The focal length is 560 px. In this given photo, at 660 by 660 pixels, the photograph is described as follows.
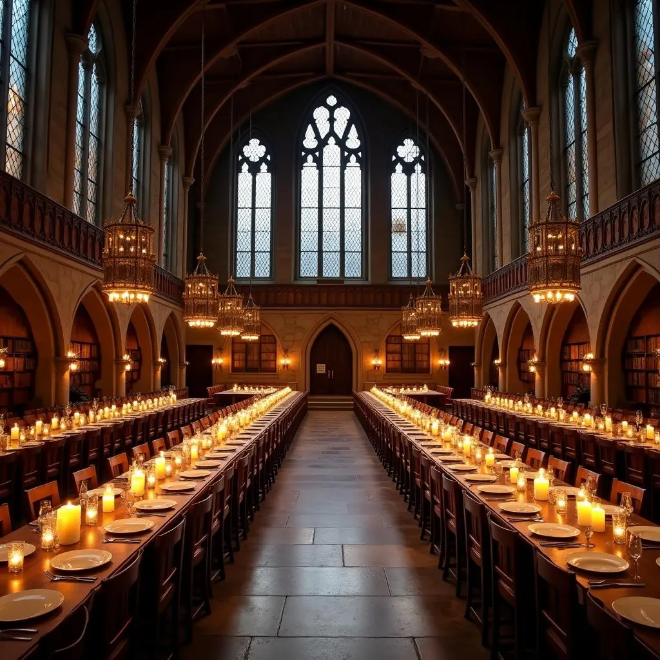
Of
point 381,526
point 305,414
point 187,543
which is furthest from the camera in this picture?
point 305,414

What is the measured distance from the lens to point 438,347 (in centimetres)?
2550

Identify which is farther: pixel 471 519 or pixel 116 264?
pixel 116 264

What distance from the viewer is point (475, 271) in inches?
956

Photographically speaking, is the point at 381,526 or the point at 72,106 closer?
the point at 381,526

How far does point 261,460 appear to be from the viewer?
835cm

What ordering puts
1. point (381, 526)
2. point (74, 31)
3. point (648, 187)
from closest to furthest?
1. point (381, 526)
2. point (648, 187)
3. point (74, 31)

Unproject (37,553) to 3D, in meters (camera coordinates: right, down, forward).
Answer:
(-1.80, 1.38, 3.47)

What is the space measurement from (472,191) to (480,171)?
947 millimetres

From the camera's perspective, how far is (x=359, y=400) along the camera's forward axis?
18.9 m

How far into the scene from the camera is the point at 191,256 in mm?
25812

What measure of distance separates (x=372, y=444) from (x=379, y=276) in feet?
42.8

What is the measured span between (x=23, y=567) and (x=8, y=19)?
12802 millimetres

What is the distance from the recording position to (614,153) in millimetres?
13281

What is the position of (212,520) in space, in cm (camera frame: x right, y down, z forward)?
(-104, 169, 499)

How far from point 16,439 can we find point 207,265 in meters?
18.8

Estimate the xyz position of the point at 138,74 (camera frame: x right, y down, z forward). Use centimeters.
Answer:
(-597, -798, 1759)

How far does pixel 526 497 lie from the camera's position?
15.9 feet

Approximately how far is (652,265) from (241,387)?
54.5ft

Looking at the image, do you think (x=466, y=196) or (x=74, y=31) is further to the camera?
(x=466, y=196)

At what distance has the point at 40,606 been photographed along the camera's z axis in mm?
2707

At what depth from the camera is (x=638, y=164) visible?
1302cm

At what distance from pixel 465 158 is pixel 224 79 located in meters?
10.5
